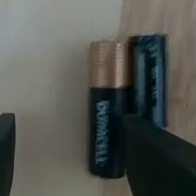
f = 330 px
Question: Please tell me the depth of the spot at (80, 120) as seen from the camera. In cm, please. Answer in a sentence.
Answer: The spot at (80, 120) lies at roughly 12.2 centimeters from the camera.

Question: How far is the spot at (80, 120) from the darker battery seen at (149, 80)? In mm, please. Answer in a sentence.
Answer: The distance from the spot at (80, 120) to the darker battery seen at (149, 80) is 28 millimeters.

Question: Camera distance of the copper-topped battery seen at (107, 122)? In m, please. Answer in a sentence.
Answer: The copper-topped battery seen at (107, 122) lies at roughly 0.115 meters from the camera.

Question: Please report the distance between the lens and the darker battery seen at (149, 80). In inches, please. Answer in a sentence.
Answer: Relative to the camera, the darker battery seen at (149, 80) sits at a depth of 4.6 inches.

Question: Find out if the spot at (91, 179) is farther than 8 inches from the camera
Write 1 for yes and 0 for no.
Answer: 0

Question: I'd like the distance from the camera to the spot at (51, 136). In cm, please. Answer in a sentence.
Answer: Measured from the camera, the spot at (51, 136) is 12.0 centimeters away.

